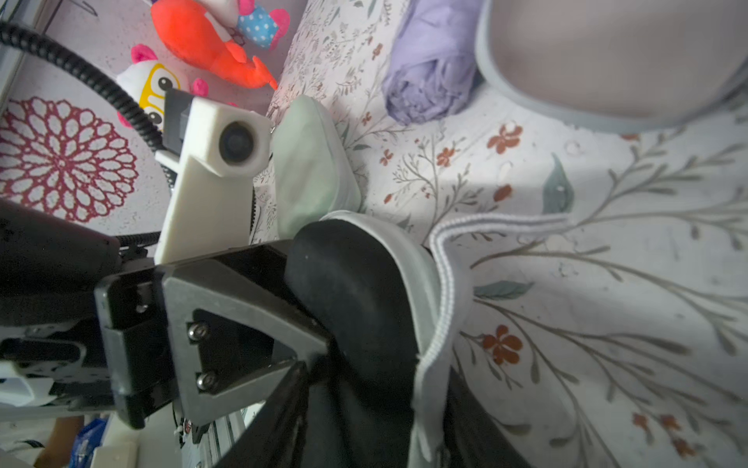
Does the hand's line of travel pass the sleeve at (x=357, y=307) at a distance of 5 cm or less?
Yes
